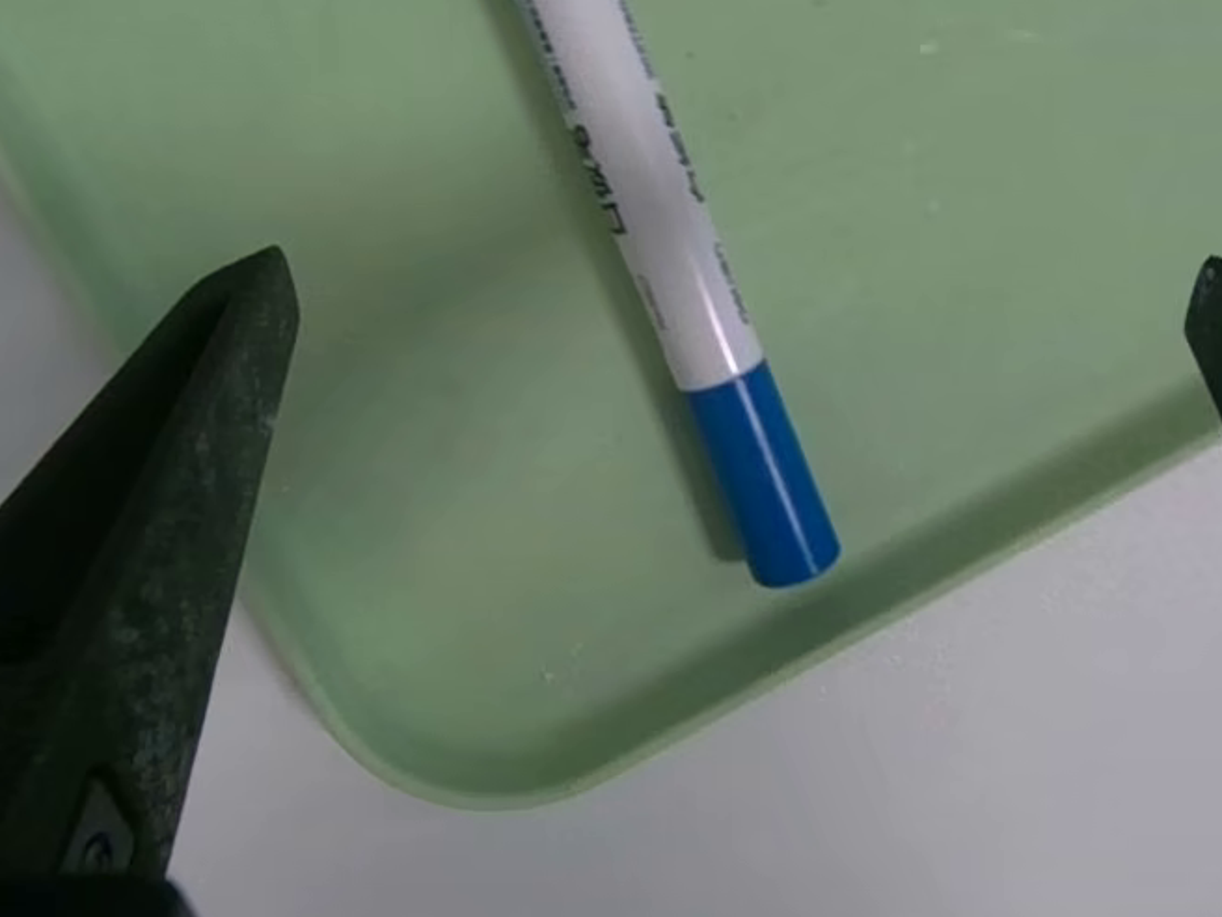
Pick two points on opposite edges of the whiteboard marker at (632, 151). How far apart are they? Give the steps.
Physical size ≈ 1.5 cm
Endpoints: (587, 170), (676, 133)
Apparent size = √((676 − 587)² + (170 − 133)²) = 96 px
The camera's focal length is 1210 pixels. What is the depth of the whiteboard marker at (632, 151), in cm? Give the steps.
Depth = focal length × physical size / apparent size = 1210 × 1.5 / 96 = 18.9 cm
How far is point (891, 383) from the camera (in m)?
0.22
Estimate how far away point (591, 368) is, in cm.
20.6
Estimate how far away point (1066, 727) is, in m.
0.24
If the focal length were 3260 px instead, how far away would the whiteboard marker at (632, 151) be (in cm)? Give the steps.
Depth = focal length × physical size / apparent size = 3260 × 1.5 / 96 = 50.9 cm
